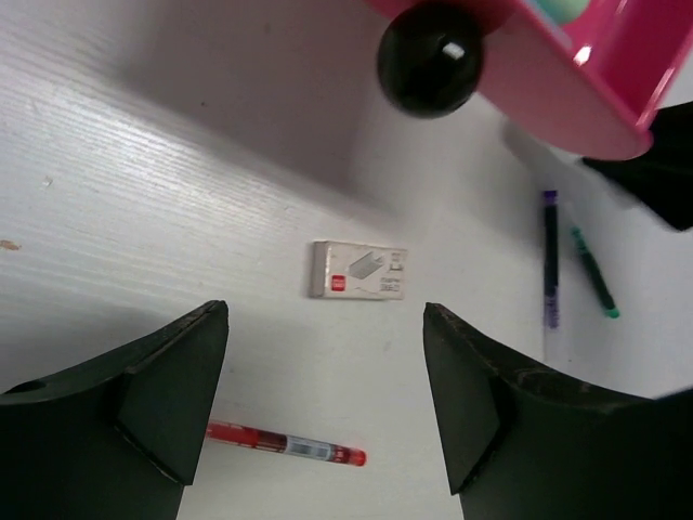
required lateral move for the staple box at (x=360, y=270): right
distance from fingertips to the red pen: 0.119 meters
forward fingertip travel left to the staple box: 0.064 meters
